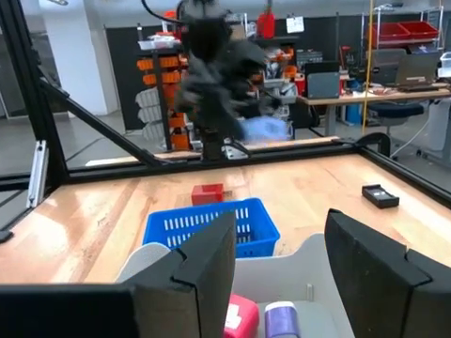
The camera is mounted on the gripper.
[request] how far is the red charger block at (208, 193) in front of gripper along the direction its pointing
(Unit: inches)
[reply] about 14.9 in
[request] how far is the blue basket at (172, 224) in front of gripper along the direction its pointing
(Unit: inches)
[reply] about 10.2 in
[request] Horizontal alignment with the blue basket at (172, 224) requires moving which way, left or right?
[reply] left
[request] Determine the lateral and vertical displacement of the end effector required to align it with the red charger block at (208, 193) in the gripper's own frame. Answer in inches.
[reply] left: 3.3 in and down: 6.5 in
